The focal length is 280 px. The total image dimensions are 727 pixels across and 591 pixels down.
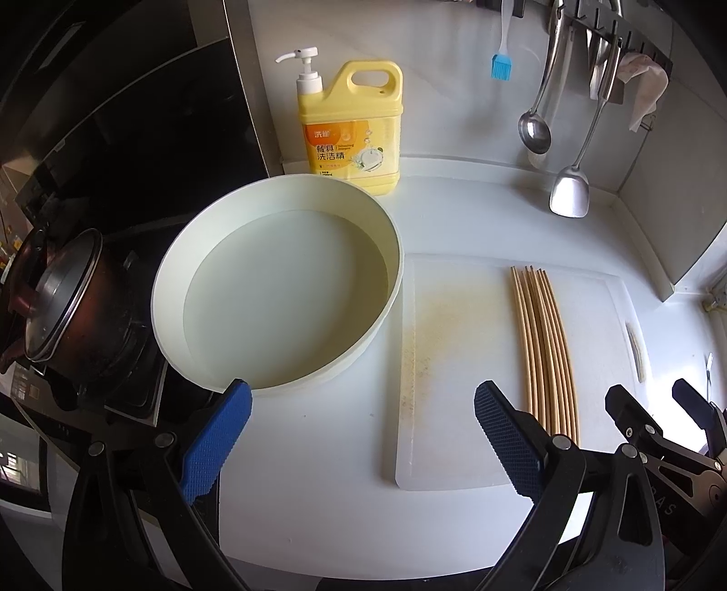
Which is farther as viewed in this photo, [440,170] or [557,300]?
[440,170]

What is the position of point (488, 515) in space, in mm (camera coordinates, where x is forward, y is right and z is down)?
(194, 122, 207)

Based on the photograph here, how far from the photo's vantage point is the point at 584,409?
0.762ft

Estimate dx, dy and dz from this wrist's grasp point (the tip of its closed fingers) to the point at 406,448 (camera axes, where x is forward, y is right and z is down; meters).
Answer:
(0.107, 0.040, 0.101)

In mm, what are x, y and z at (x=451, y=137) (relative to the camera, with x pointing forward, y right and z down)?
(399, 150, -287)

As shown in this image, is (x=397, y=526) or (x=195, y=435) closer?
(x=195, y=435)

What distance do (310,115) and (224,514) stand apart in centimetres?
48.2

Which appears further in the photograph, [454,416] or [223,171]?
[223,171]

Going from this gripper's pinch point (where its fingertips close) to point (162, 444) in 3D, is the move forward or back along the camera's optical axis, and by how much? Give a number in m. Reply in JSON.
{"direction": "back", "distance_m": 0.072}

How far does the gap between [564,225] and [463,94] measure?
0.943 feet

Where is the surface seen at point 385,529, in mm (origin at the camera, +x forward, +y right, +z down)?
(200, 20, 213)

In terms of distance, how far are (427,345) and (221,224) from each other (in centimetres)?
31.9

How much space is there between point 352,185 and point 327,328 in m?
0.177

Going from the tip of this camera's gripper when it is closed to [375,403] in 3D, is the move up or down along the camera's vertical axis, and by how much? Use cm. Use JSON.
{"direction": "down", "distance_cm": 6.5}

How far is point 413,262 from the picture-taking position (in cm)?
34.4

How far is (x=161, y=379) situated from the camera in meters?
0.284

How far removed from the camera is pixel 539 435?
0.067 metres

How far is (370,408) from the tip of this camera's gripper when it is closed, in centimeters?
15.4

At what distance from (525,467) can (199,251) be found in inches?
16.10

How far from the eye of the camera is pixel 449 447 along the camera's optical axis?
23.4 centimetres

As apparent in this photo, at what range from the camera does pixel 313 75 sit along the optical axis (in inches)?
10.21

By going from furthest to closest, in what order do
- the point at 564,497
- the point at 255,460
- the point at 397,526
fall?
the point at 255,460
the point at 397,526
the point at 564,497

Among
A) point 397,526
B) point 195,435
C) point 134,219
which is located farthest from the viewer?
point 134,219

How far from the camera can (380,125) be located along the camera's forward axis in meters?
0.316

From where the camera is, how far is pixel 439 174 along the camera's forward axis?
1.493ft

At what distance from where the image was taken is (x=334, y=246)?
0.346 meters

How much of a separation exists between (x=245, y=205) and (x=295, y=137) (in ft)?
0.535
